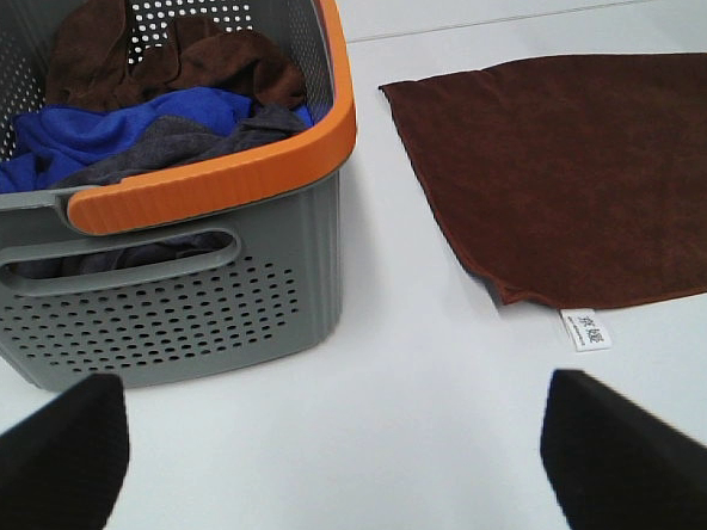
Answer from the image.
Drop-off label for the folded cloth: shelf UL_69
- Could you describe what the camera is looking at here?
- A grey perforated basket with an orange piece along its rim sits on a white surface, holding crumpled brown, blue and dark grey cloths. To its right, a dark brown cloth with a small white tag is spread out flat. Two dark gripper tips show at the bottom corners of the view.
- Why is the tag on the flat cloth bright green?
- It isn't green; the tag is white.
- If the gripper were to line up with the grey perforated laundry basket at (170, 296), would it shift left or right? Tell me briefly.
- Confirmed: left.
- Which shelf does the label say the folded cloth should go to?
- The label says the folded cloth should go to shelf UL_69.
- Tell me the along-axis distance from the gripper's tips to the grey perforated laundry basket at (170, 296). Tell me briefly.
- 201 mm more.
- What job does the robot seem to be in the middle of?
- It seems to be taking cloths out of a basket and laying them flat, perhaps to fold them.
